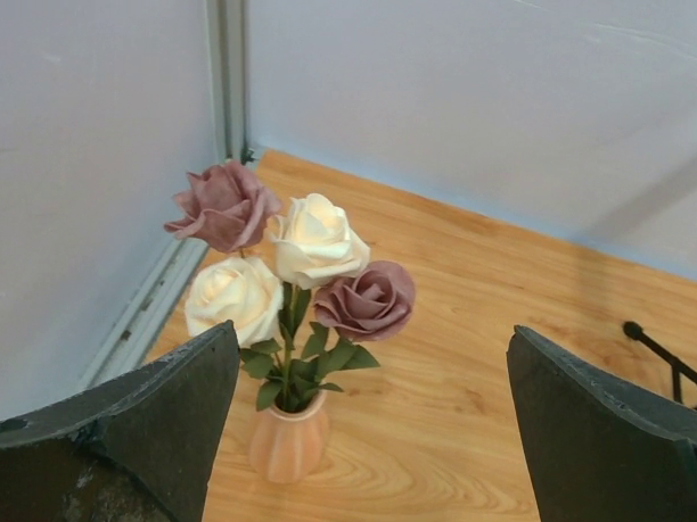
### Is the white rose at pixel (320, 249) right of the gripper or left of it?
left

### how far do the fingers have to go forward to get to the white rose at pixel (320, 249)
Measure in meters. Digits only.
0.072

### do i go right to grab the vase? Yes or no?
no

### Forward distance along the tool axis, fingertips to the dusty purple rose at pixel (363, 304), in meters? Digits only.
0.052

